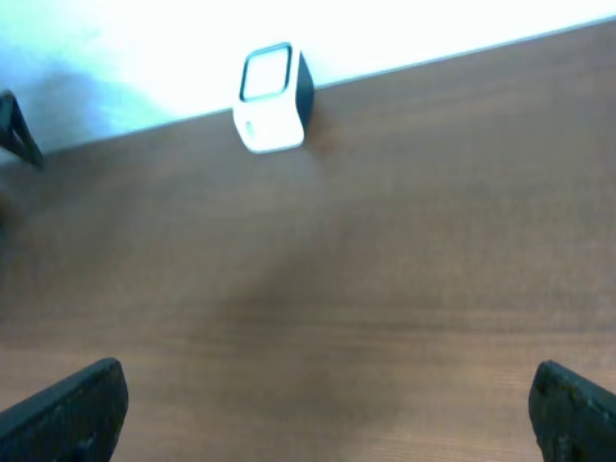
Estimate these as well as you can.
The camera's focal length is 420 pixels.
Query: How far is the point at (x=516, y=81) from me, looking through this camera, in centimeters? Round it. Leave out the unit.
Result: 47
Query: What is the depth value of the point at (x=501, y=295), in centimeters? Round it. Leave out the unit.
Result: 31
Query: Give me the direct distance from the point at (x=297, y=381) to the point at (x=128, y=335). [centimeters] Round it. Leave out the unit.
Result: 21
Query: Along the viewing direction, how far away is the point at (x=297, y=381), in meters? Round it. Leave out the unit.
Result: 0.33
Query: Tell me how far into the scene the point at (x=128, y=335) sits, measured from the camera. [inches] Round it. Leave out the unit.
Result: 17
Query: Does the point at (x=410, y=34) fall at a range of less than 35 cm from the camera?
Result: No
